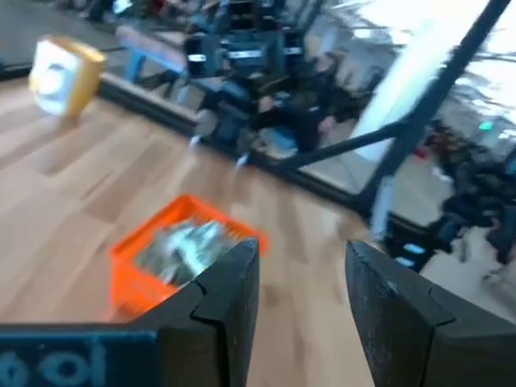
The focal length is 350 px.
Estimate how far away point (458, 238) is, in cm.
84.5
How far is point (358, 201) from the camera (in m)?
0.795
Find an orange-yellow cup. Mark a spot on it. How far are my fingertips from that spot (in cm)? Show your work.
Where the fingertips would meet: at (307, 257), depth ≈ 11.0 cm
Orange-yellow cup: at (69, 66), depth ≈ 50.1 cm
Ahead = object depth − fingertip depth = 50.1 − 11.0 = 39.1 cm
Right of the fingertips ≈ -30.9 cm
Down from the fingertips ≈ -20.9 cm
Straight-line distance = √(ahead² + right² + down²) = √(39.1² + (-30.9)² + (-20.9)²) = 54.0 cm
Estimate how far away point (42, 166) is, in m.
0.416
